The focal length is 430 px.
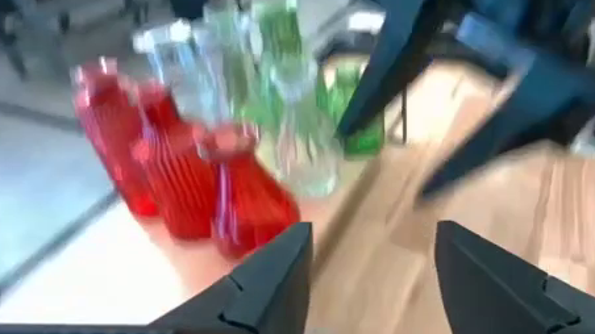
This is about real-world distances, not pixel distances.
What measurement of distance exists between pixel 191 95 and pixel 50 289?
19.2cm

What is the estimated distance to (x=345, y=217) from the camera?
414mm

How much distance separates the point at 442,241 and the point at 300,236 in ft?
0.109

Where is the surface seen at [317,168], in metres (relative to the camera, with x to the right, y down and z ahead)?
(0.018, 0.002, 0.364)

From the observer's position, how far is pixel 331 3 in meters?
3.903

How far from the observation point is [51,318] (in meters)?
0.320

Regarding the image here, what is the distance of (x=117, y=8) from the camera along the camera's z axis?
407.6cm

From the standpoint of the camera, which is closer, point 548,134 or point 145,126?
point 548,134

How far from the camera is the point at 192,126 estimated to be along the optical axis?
0.324 m

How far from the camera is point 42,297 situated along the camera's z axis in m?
0.339

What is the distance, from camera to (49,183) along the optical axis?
2238 millimetres

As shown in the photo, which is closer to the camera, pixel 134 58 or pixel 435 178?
pixel 435 178

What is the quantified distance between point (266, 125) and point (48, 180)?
2189mm

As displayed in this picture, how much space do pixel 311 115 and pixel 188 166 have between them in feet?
0.333

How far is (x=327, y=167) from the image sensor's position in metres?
0.367

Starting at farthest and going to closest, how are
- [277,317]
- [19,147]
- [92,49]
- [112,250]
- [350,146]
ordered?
[92,49]
[19,147]
[350,146]
[112,250]
[277,317]

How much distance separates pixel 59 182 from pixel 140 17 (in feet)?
7.840

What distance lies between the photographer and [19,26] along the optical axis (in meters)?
3.296

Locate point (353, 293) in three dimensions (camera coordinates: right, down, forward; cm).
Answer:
(4.6, 10.3, 34.2)

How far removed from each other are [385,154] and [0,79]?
3952 millimetres

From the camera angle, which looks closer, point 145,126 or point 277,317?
point 277,317

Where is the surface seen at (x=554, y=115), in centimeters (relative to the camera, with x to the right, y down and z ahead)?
(10.3, -2.1, 16.0)

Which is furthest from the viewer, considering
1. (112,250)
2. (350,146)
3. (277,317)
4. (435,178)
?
(350,146)
